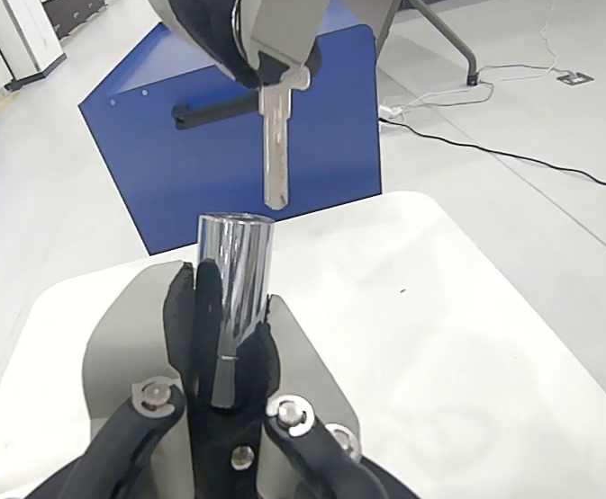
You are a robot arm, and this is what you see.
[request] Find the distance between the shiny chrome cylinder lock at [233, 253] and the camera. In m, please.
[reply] 0.106
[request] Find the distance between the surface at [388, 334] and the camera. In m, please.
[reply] 0.447
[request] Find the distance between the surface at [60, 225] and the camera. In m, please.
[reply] 2.114
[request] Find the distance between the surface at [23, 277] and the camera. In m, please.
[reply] 1.769
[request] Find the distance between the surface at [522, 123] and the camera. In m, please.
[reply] 2.130
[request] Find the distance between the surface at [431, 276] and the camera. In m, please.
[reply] 0.509
